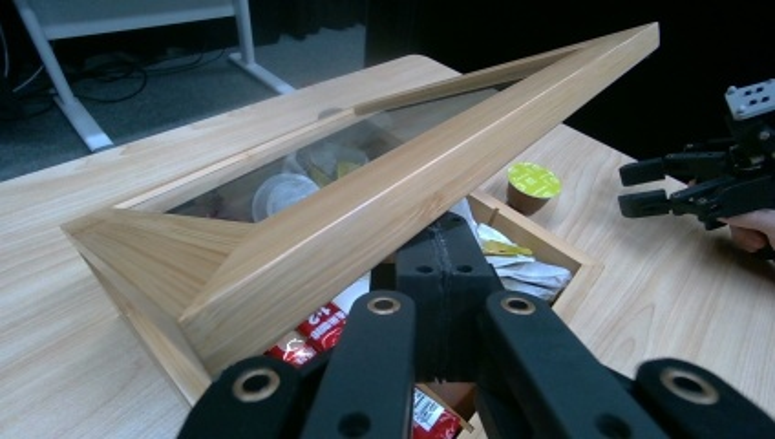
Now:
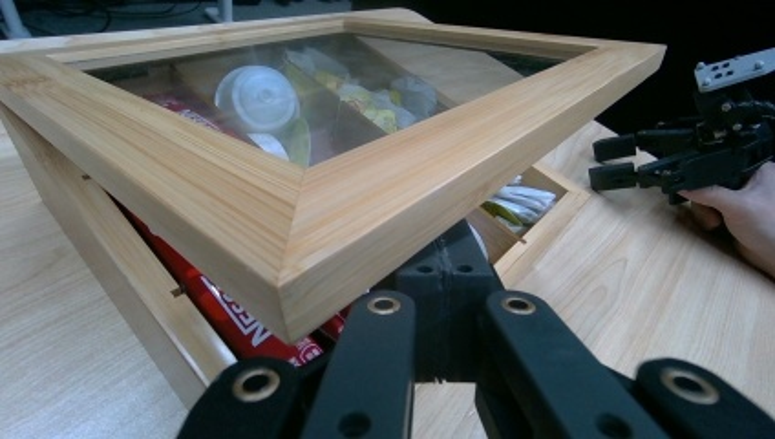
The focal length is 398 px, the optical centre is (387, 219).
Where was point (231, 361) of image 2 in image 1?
out of view
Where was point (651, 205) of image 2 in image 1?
[678, 239]
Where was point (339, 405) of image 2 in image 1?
on the gripper
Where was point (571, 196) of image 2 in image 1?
[586, 269]
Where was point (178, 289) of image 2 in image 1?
hidden
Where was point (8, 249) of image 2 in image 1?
[99, 366]
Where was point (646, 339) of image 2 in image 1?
hidden
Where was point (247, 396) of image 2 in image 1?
on the gripper
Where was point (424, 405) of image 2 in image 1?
out of view
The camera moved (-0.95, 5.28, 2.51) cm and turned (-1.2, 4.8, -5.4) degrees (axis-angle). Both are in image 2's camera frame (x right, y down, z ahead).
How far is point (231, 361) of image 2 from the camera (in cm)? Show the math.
In image 1: out of view, so can't triangulate
Depth by eye ≈ 12.7 cm
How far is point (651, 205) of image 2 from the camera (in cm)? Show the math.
In image 1: (678, 239)
Lens distortion: small
Without the rotation = (678, 239) rotated by (1.2, -4.8, 5.4) degrees = (627, 254)
Parallax in y = 254 − 205 = 49 px
Pixels from centre = 254 − 219 = 35 px
Depth = (focal length × move down − pixels from centre × move ahead) ÷ parallax = (398 × 5.28 − 35 × 2.51) ÷ 49 = (2101.44 − 87.85) ÷ 49 = 2013.59 ÷ 49 = 41.1 cm
